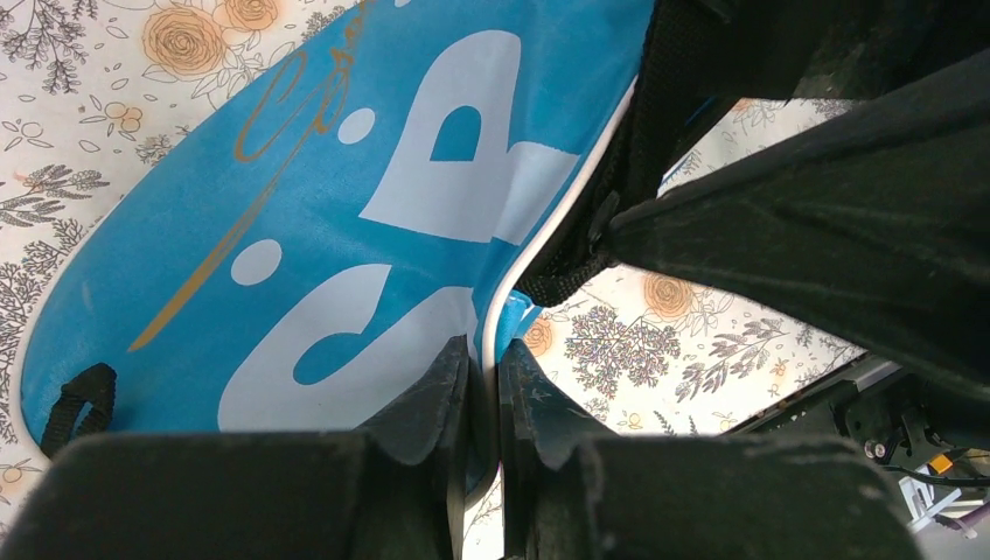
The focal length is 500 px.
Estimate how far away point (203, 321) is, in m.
0.176
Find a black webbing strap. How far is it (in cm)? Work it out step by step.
Location: (91, 390)
Opposite edges: (58, 401), (107, 424)
Span in the image = √((107 − 58)² + (424 − 401)²) = 54 px
Real span ≈ 1.5 cm
Depth = focal length × real span ÷ span in the image = 500 × 1.5 ÷ 54 = 13.9 cm
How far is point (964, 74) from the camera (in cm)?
7.4
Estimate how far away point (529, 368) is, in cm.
11.4
